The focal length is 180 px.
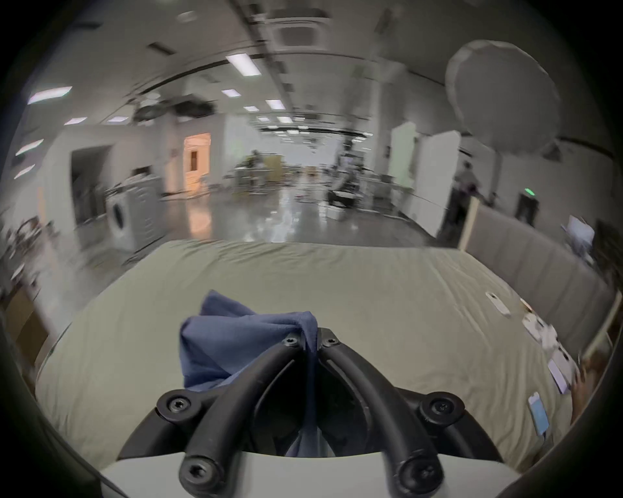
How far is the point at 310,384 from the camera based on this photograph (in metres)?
0.078
